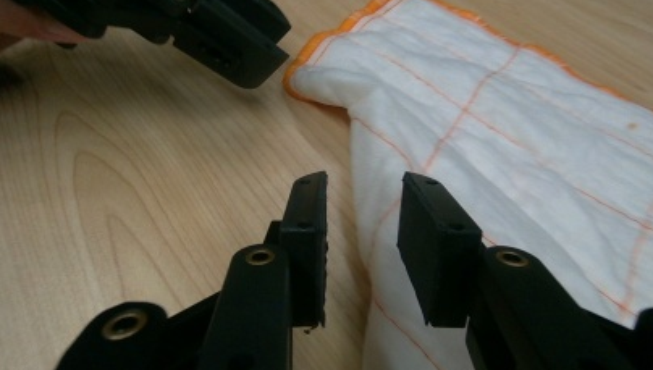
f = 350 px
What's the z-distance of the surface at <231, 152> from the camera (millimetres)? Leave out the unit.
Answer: 163
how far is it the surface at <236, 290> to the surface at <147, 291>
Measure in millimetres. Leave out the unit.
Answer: 84
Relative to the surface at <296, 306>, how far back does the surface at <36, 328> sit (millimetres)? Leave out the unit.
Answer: 40
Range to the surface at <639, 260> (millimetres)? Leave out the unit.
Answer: 148
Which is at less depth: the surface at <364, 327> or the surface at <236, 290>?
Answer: surface at <236, 290>
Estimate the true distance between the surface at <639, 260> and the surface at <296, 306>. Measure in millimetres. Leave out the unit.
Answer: 157
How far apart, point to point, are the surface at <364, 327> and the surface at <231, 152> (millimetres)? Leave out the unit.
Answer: 95
